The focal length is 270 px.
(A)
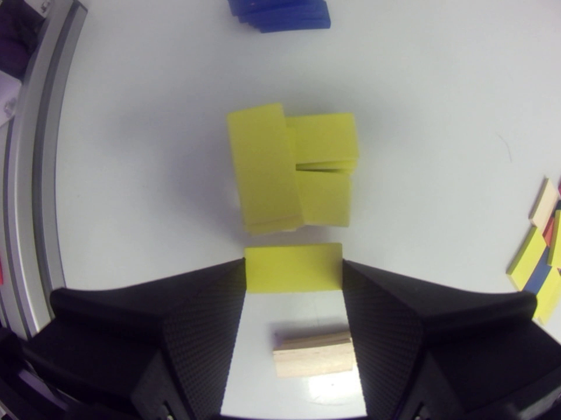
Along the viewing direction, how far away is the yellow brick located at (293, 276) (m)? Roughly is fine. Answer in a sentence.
Seen from the camera, the yellow brick located at (293, 276) lies at a depth of 0.14 m.

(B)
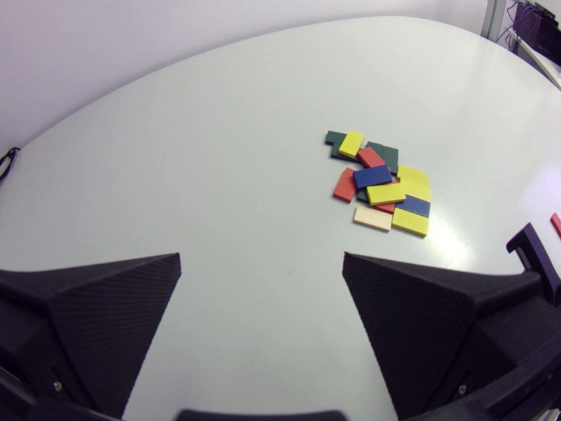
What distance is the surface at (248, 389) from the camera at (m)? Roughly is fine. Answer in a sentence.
From the lens, the surface at (248, 389) is about 0.19 m away.

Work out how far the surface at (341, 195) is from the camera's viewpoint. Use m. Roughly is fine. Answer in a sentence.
Measured from the camera, the surface at (341, 195) is 0.28 m away.

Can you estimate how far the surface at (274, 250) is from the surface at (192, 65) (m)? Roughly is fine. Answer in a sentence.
In the real scene, the surface at (192, 65) and the surface at (274, 250) are separated by 0.45 m, point to point.

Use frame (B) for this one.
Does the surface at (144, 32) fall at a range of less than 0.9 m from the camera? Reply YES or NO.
YES

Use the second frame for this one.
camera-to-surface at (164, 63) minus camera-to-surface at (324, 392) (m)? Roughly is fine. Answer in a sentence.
The depth of the surface at (164, 63) exceeds that of the surface at (324, 392) by 0.32 m.

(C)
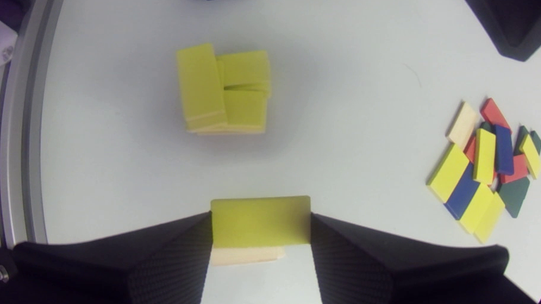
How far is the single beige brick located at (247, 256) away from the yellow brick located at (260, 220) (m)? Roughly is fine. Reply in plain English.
Straight-line distance, the single beige brick located at (247, 256) to the yellow brick located at (260, 220): 0.03 m.

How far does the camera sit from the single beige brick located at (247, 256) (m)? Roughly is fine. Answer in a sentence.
Measured from the camera, the single beige brick located at (247, 256) is 0.15 m away.

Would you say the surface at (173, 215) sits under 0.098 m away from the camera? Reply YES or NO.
NO

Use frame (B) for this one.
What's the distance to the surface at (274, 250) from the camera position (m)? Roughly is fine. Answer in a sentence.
In camera coordinates, the surface at (274, 250) has a depth of 0.26 m.

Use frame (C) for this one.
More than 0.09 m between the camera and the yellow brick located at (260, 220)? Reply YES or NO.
YES

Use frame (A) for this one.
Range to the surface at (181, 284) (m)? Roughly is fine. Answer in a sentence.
The estimated depth of the surface at (181, 284) from the camera is 0.09 m.

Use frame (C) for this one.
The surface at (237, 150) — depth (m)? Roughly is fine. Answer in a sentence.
The surface at (237, 150) lies at roughly 0.17 m from the camera.

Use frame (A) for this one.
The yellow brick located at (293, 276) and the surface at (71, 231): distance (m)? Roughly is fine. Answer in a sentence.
The real-world distance between the yellow brick located at (293, 276) and the surface at (71, 231) is approximately 0.15 m.

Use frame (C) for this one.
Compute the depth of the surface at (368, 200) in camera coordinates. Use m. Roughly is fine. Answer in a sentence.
From the lens, the surface at (368, 200) is about 0.17 m away.

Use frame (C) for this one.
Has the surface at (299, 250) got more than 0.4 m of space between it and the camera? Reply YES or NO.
NO

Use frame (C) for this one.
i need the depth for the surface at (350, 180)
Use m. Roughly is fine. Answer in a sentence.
Along the camera's viewing axis, the surface at (350, 180) is 0.17 m out.

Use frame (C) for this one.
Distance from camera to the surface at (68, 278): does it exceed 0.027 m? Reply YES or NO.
YES

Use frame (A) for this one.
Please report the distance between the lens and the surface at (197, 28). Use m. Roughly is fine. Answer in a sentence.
The surface at (197, 28) is at a depth of 0.14 m.

